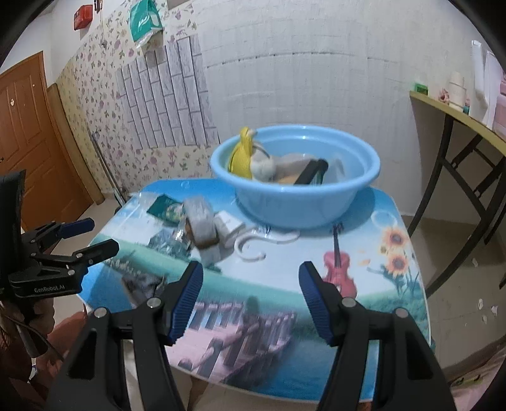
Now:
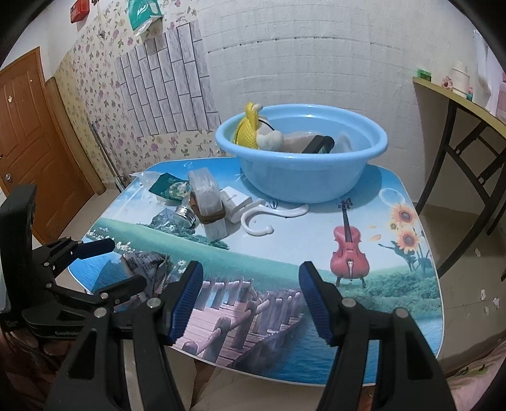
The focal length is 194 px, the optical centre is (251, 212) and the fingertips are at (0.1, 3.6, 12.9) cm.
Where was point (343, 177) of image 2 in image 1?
[336, 203]
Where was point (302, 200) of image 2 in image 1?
[294, 225]
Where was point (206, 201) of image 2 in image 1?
[200, 229]
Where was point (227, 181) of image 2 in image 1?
[223, 205]
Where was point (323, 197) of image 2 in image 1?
[315, 222]
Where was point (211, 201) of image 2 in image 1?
[205, 230]
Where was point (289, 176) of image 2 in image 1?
[282, 204]
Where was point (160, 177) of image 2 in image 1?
[157, 199]
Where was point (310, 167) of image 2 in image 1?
[302, 197]
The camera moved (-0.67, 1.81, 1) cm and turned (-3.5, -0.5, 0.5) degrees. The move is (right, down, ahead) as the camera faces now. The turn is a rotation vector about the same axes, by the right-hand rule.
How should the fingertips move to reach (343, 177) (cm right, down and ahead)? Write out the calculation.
In image 1: (336, 203)
Lens distortion: too large to triangulate
Depth ≈ 21.2 cm
Right of the camera ≈ 11.1 cm
Down from the camera ≈ -4.2 cm
From the fingertips = (right, down, depth) − fingertips = (11.1, -4.2, 21.2) − (0.1, 3.6, 12.9) = (11.0, -7.8, 8.3) cm
Would the fingertips close on that exact spot? no
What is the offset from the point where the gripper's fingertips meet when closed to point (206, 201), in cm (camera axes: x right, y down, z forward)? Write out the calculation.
In image 1: (200, 229)
Lens distortion: small
With the camera's turn undone = (200, 229) rotated by (3.5, 0.5, -0.5) degrees = (202, 218)
Shift in y = 218 − 201 = 17 px
Pixels from centre = 218 − 212 = 6 px
Depth = (focal length × move down − pixels from centre × move ahead) / shift = (194 × 1.81 − 6 × 1) / 17 = (351.14 − 6) / 17 = 345.14 / 17 = 20.3 cm
Right of the camera = (x − centre x) × depth / focal length = (206 − 251) × 20.3 / 194 = -4.7 cm
Down from the camera = (y − centre y) × depth / focal length = (201 − 212) × 20.3 / 194 = -1.2 cm
From the fingertips = (right, down, depth) − fingertips = (-4.7, -1.2, 20.3) − (0.1, 3.6, 12.9) = (-4.8, -4.8, 7.4) cm
Would the fingertips close on that exact spot? no
